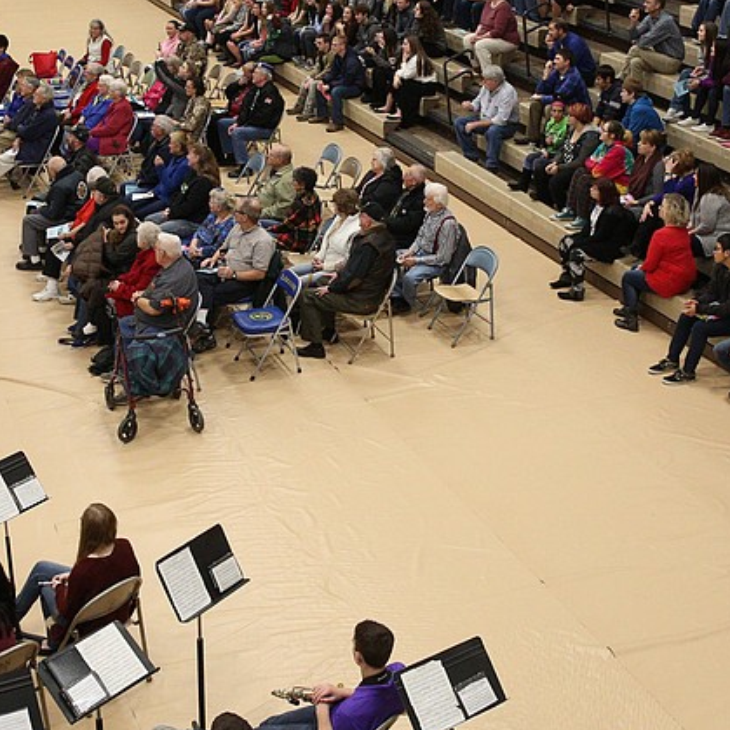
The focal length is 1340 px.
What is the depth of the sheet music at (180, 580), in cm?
582.8
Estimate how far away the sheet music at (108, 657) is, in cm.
535.9
